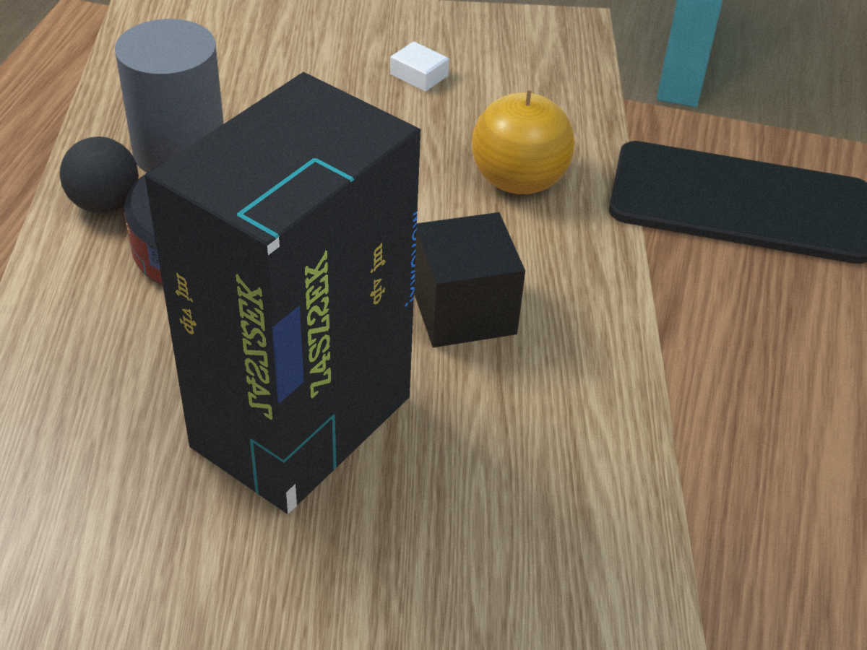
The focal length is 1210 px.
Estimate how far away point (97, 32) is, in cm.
82.4
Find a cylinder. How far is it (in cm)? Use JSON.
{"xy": [168, 87], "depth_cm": 67.1}
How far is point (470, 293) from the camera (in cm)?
60.8
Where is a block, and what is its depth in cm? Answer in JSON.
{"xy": [467, 279], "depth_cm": 60.0}
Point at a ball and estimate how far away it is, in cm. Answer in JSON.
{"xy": [98, 174], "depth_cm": 66.2}
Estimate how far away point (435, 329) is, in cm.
62.0
